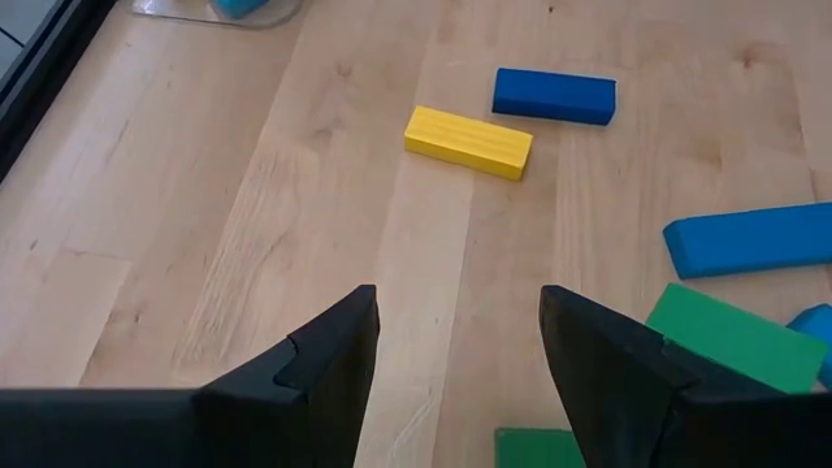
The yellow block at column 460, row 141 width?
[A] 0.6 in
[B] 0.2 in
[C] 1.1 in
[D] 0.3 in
C
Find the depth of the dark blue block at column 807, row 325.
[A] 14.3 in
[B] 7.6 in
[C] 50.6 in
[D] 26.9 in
B
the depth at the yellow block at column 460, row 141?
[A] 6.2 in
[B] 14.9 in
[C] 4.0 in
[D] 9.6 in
D
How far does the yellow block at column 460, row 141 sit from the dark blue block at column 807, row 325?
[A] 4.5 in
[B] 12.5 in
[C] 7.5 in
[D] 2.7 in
C
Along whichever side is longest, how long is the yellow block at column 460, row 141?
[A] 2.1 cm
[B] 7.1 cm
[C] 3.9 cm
B
